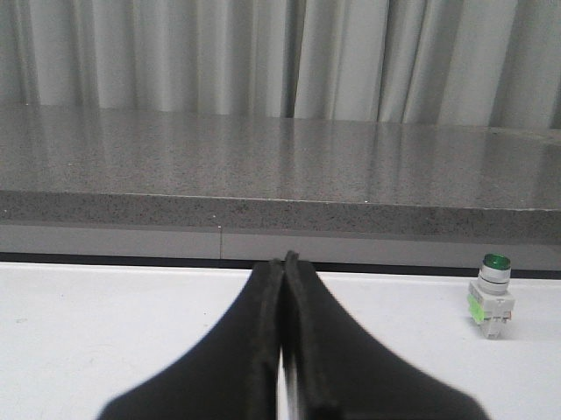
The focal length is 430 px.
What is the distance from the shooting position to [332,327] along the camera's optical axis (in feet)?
0.270

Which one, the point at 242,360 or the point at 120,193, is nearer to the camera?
the point at 242,360

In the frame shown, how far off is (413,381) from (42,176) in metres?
0.598

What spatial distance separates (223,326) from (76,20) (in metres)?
1.175

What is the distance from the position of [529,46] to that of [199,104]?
85.8 centimetres

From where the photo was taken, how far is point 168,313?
0.450m

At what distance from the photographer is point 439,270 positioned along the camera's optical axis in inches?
21.64

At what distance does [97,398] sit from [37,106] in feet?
3.163

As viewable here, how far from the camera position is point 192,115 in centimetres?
108.3

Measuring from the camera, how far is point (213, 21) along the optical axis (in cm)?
103.6

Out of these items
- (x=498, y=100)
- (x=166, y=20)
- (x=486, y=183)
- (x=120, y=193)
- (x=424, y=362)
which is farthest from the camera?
(x=498, y=100)

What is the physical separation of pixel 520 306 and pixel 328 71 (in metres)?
0.763

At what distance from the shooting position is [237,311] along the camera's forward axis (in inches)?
3.63

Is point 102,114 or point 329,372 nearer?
point 329,372

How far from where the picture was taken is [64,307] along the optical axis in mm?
454

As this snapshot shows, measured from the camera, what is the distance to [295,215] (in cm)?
51.9

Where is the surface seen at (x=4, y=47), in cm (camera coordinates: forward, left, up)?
(106.0, 67.7, 35.1)

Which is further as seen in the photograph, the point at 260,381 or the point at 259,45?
the point at 259,45

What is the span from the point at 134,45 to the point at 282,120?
0.414 meters

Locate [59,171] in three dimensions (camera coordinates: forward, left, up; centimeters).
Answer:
(58.5, 30.0, 2.6)

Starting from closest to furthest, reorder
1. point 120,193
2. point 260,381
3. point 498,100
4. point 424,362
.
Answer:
point 260,381 → point 424,362 → point 120,193 → point 498,100

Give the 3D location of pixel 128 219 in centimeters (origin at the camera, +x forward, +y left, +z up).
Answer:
(52.0, 18.4, -3.5)

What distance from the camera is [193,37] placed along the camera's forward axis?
3.520 ft
